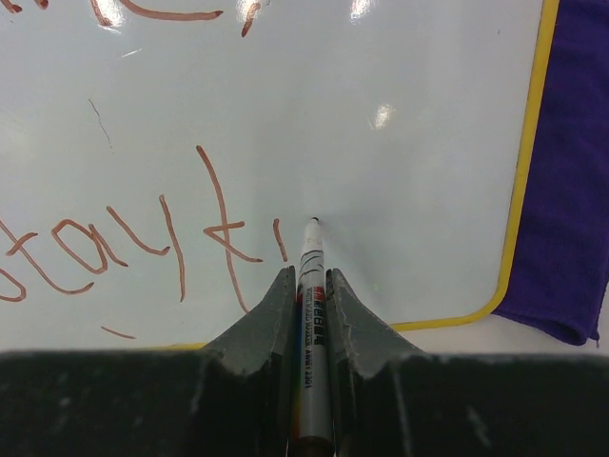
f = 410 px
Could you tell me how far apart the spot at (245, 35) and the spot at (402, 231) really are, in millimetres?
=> 126 millimetres
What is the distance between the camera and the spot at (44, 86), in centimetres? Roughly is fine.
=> 19 centimetres
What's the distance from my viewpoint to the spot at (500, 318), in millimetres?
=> 261 millimetres
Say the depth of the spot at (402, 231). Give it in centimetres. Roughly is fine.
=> 23 centimetres
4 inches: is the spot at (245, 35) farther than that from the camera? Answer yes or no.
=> yes
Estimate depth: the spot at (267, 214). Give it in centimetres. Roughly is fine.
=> 22 centimetres
